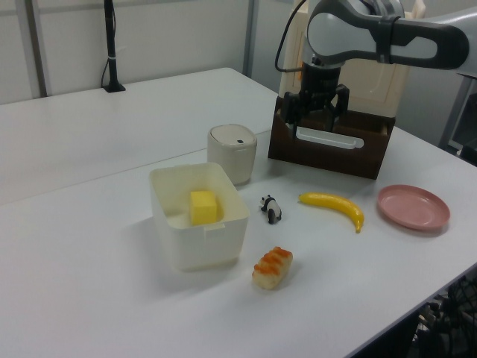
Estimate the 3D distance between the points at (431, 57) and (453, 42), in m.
0.034
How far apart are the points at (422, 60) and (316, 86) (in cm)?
28.3
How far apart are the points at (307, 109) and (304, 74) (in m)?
0.073
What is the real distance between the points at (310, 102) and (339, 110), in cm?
8.8
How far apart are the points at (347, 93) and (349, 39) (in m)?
0.277
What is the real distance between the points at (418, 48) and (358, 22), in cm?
10.0
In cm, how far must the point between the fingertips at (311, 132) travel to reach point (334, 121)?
5.5
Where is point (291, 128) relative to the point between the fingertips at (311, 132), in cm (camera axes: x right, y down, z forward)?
-4.7, -0.4, -3.5
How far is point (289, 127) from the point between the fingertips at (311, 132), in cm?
6.0
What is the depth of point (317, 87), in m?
0.902
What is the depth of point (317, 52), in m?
0.745
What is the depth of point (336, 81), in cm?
90.6
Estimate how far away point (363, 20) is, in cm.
67.9
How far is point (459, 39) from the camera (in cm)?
60.0
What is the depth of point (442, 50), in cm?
61.5
